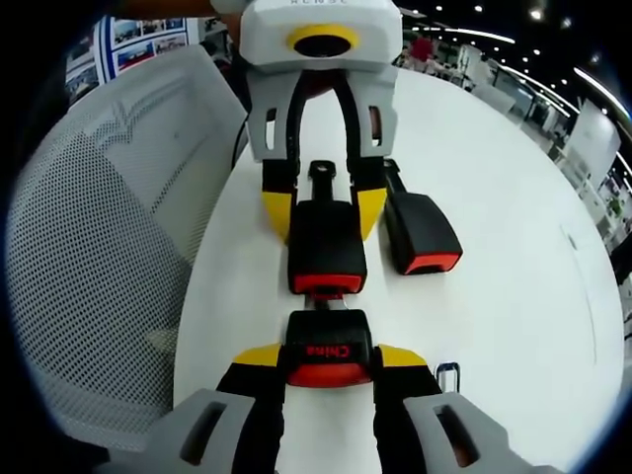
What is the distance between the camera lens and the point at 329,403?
0.11 m

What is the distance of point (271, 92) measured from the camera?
0.10 m

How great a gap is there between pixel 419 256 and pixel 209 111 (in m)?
0.30

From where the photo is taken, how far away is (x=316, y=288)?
0.14m

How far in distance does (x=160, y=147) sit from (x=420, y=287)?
0.934 ft

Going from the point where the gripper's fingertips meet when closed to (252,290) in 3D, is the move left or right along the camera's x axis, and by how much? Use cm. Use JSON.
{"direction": "left", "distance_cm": 5.8}

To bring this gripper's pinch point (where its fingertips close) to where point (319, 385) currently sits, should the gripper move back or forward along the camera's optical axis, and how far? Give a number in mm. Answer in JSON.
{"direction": "back", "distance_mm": 28}

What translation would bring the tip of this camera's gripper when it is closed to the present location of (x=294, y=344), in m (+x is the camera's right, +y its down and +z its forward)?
(-0.019, -0.007, -0.021)

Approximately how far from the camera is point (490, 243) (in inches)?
7.24

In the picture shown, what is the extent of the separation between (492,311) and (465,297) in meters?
0.04

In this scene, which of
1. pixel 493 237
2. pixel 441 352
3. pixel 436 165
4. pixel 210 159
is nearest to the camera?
pixel 441 352

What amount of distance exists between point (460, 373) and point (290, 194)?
0.19 m

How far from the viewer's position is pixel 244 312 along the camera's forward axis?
0.14 metres

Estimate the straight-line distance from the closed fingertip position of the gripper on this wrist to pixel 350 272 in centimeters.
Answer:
4.6

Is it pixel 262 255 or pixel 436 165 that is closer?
pixel 262 255

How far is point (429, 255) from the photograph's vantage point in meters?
0.14

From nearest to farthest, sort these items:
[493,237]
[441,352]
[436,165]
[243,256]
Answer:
1. [441,352]
2. [243,256]
3. [493,237]
4. [436,165]

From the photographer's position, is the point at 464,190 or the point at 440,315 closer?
the point at 440,315

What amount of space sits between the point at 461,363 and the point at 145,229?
292mm

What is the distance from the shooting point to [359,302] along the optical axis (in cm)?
15.0

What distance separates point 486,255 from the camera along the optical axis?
0.17 m

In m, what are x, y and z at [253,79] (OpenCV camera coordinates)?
(-0.042, -0.101, 0.094)

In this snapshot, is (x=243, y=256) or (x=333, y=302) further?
(x=243, y=256)

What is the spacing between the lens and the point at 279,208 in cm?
15.2

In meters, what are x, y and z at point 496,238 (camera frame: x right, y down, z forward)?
(0.211, -0.007, 0.189)

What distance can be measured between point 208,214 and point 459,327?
0.28 m

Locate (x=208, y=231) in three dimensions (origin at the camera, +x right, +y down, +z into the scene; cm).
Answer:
(-11.0, -1.2, 18.2)
